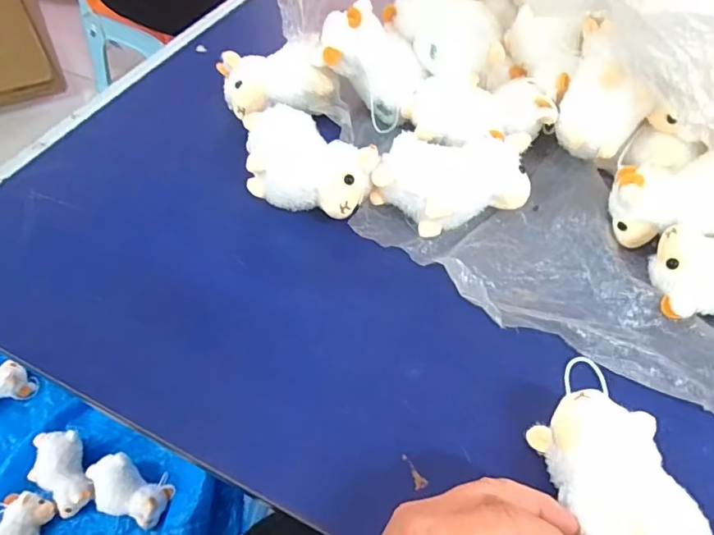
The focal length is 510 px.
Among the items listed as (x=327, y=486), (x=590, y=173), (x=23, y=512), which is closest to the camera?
(x=327, y=486)

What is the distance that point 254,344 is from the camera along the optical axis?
378mm

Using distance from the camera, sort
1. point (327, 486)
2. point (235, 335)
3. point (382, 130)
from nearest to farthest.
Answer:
1. point (327, 486)
2. point (235, 335)
3. point (382, 130)

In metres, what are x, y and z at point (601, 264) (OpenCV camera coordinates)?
(0.187, -0.002, 0.395)

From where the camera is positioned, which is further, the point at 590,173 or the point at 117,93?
the point at 117,93

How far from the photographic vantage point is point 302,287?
40.6cm

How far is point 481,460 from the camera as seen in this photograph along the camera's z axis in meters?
0.320

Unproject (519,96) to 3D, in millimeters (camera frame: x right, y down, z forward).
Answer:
(141, -148, 447)

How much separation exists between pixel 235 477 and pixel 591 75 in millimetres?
398

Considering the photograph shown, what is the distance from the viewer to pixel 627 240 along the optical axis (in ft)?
1.349

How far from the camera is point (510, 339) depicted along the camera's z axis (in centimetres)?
36.7

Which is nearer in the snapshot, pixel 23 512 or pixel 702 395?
pixel 702 395

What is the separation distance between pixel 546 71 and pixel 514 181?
4.43 inches

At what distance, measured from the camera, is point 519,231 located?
1.404 feet

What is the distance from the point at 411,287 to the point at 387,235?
5.1 cm

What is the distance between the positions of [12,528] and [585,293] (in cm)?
81.1

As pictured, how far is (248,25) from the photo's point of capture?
625 mm

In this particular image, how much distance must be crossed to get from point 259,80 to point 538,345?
1.107 ft

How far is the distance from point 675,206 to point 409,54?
0.255m

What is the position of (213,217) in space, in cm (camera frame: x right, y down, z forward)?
(-12.4, -4.4, 44.4)

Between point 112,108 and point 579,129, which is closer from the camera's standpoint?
point 579,129

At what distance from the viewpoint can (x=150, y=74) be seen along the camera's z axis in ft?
1.833

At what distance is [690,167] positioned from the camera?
15.91 inches
